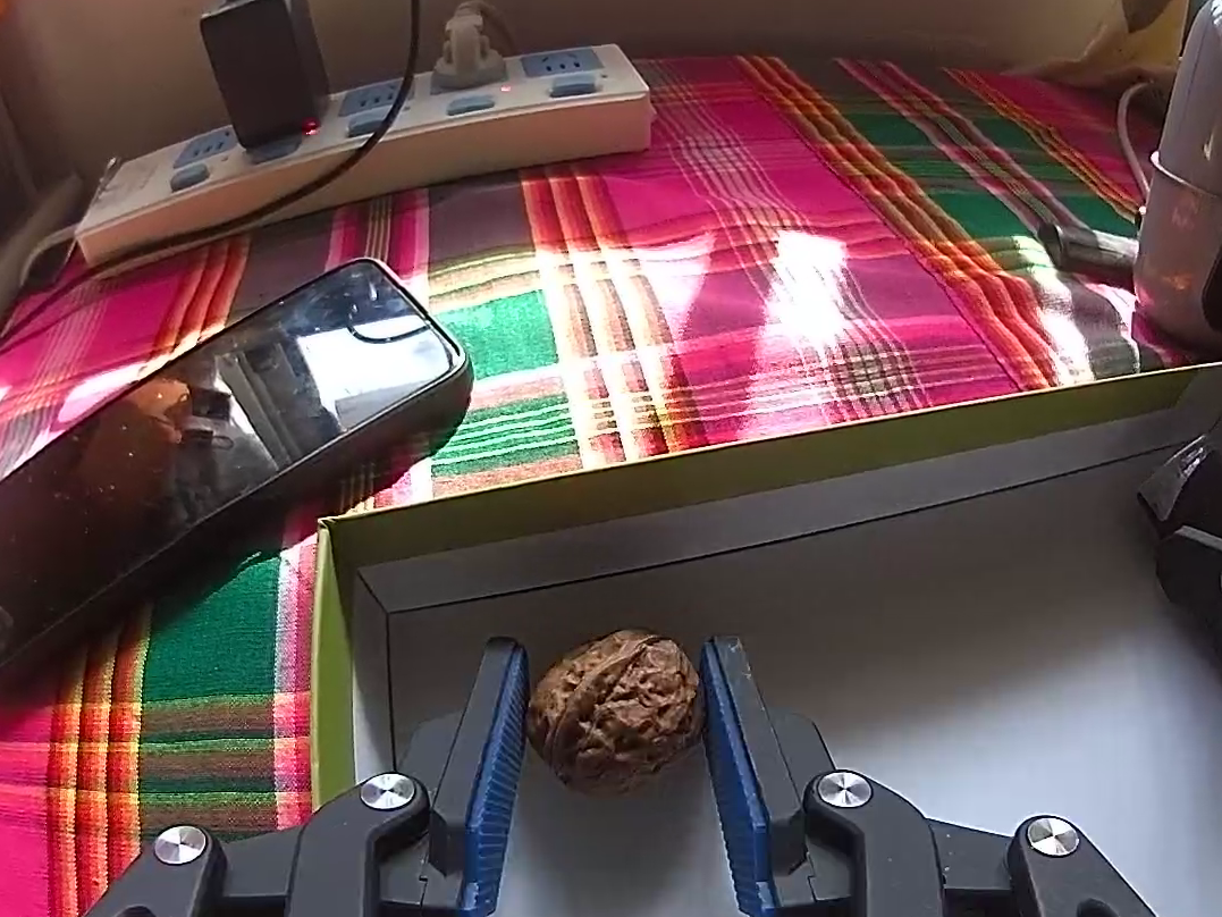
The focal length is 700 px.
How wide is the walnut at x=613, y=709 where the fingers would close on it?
29 millimetres
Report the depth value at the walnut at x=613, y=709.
104 millimetres
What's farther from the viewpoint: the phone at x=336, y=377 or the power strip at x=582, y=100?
the power strip
